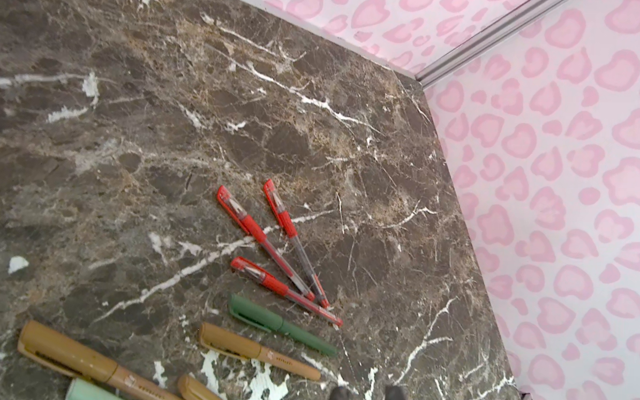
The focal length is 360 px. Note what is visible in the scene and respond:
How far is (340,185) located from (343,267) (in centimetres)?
11.2

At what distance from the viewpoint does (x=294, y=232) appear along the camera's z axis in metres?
0.413

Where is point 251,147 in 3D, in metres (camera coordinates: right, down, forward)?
(-0.074, -0.055, 0.421)

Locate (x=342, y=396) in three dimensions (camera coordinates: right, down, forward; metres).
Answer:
(0.006, 0.047, 0.092)

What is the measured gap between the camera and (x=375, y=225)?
1.761 ft

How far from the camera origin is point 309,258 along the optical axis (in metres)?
0.430

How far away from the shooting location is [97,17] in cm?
34.7

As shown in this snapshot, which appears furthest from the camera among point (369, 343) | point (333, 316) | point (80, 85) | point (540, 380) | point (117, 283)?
point (540, 380)

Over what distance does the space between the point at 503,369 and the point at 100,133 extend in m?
0.756

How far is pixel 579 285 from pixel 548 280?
5.7 centimetres

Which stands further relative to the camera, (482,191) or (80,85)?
(482,191)

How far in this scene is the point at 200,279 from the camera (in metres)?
0.334

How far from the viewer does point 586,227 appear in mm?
662

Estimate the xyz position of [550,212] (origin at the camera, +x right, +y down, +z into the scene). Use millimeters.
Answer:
(490, 26, 707)

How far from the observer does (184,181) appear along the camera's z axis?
1.160ft

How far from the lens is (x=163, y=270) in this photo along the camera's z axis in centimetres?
31.6

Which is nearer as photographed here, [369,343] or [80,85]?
[80,85]

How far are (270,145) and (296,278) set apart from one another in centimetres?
15.0

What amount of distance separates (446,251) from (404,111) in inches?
10.97

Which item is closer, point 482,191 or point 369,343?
point 369,343

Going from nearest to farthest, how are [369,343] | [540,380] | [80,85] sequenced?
[80,85]
[369,343]
[540,380]

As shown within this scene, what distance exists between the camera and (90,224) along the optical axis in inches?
11.53

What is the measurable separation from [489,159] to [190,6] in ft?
2.154
